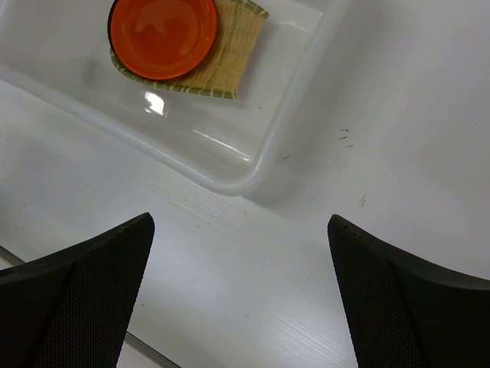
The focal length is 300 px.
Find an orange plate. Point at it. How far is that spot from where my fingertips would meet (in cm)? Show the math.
Where the fingertips would meet: at (240, 220), depth: about 14.9 cm
Orange plate: at (161, 38), depth: about 41.8 cm
Ahead = object depth - fingertip depth = 41.8 - 14.9 = 26.9 cm
Right of the fingertips: about -12.1 cm
Down from the fingertips: about -21.9 cm
Distance = sqrt(ahead^2 + right^2 + down^2) = sqrt(26.9^2 + (-12.1)^2 + (-21.9)^2) = 36.7 cm
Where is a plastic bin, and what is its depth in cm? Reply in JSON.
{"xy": [222, 143], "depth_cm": 43.1}
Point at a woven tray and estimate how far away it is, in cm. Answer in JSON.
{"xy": [217, 77], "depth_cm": 40.3}
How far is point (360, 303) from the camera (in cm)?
10.3
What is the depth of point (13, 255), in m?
0.491
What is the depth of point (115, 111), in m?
0.467
